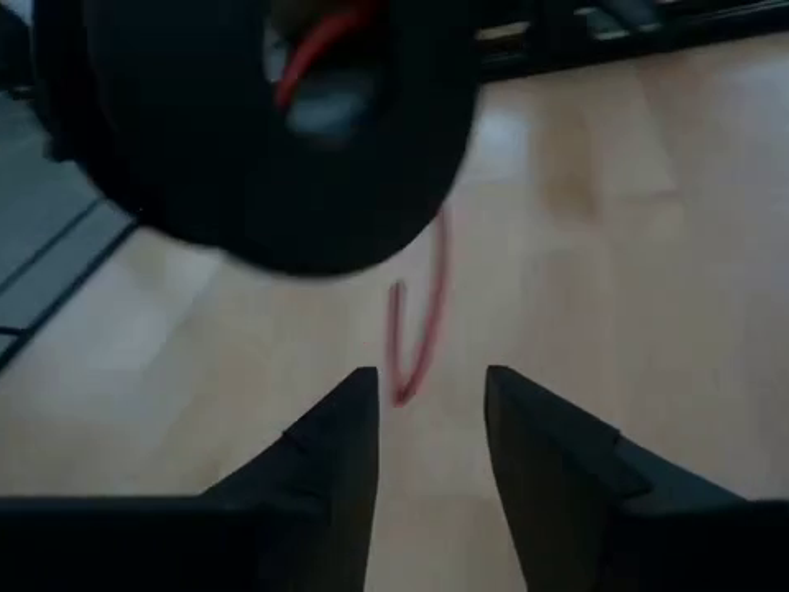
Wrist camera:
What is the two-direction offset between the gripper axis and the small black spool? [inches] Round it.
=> left 2; up 2
